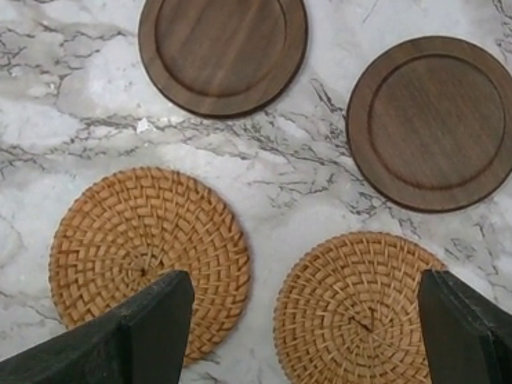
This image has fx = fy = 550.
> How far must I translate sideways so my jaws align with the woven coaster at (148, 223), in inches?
Left 3.4 inches.
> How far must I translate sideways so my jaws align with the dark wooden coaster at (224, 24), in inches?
Left 1.8 inches.
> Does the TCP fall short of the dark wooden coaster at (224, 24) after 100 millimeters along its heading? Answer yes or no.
Yes.
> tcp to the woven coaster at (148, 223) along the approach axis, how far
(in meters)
Roughly 0.096 meters.
